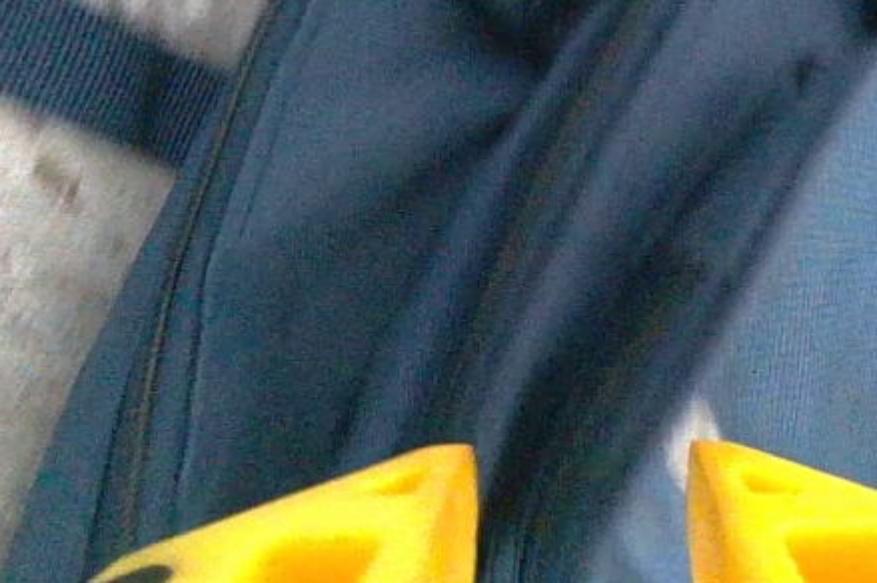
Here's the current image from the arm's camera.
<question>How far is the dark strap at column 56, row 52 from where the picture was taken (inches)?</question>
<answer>Roughly 5.7 in.</answer>
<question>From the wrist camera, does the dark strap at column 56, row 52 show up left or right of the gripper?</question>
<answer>Left.</answer>
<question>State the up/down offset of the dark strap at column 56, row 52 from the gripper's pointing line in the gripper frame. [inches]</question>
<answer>Up: 1.2 in.</answer>
